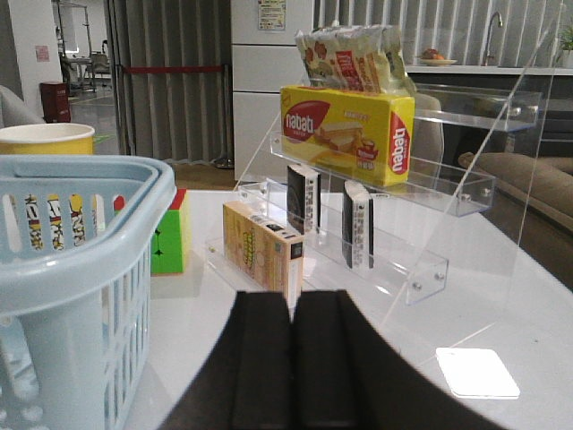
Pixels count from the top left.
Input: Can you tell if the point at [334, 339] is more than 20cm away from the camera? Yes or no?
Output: No
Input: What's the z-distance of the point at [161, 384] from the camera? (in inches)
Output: 15.6
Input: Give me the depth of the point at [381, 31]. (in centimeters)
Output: 48.5
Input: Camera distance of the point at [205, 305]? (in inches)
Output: 20.5
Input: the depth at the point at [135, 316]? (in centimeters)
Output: 34.1
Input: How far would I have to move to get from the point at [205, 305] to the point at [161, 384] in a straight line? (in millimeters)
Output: 132
